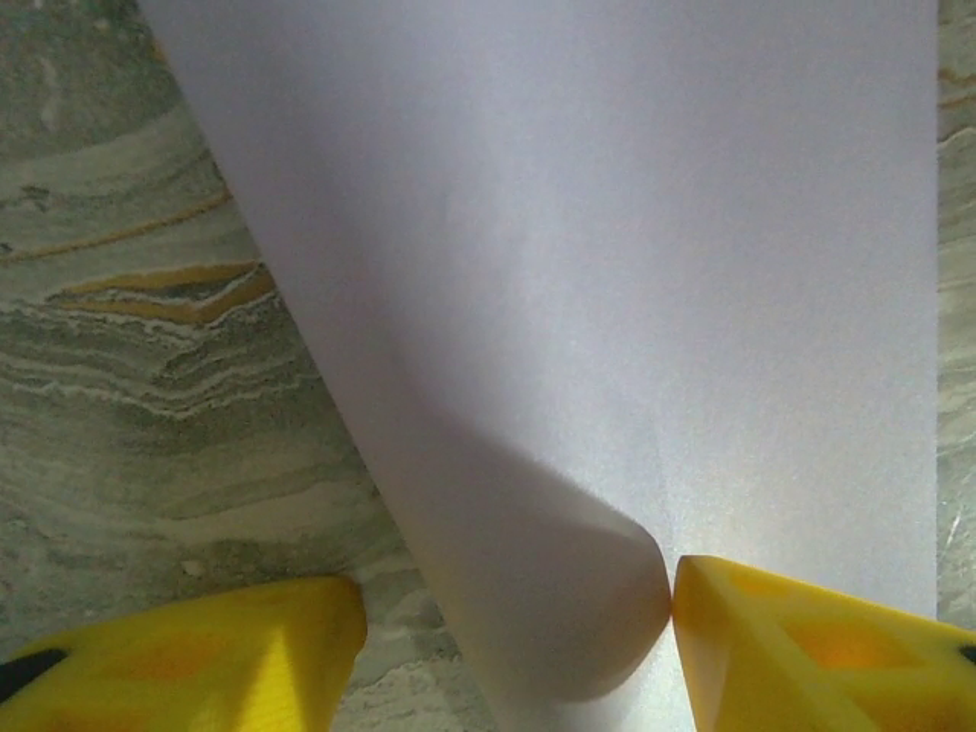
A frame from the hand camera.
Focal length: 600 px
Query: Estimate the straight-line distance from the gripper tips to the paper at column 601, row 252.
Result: Around 54 mm to the paper at column 601, row 252.
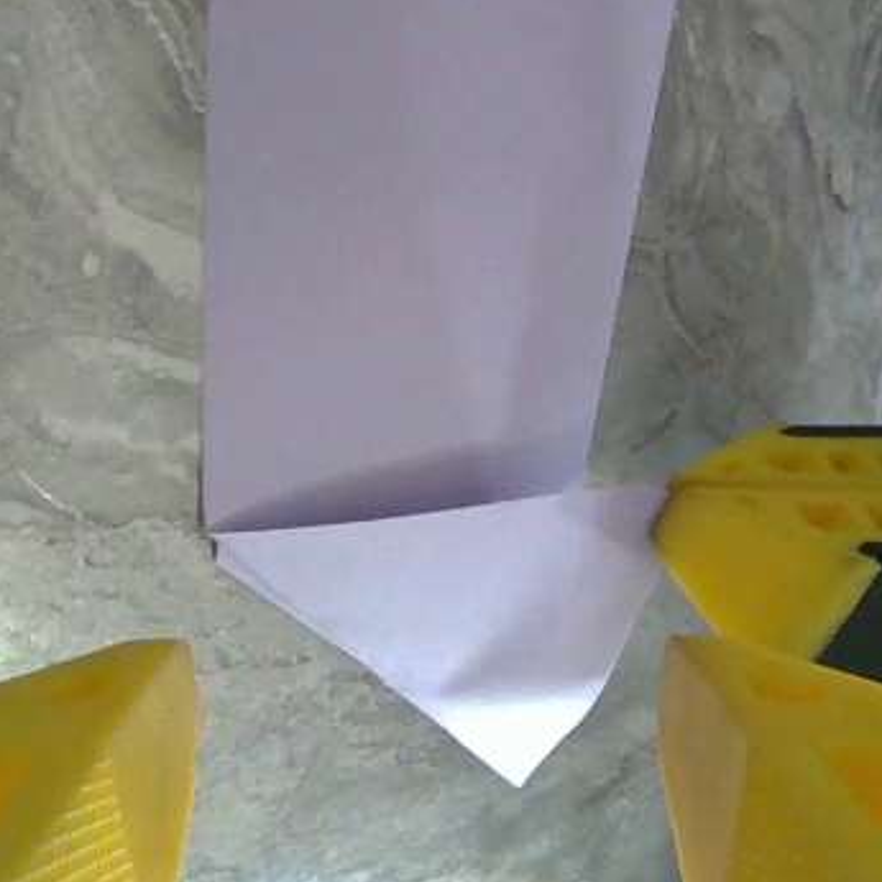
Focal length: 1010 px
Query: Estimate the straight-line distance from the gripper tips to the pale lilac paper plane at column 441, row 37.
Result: Around 99 mm to the pale lilac paper plane at column 441, row 37.
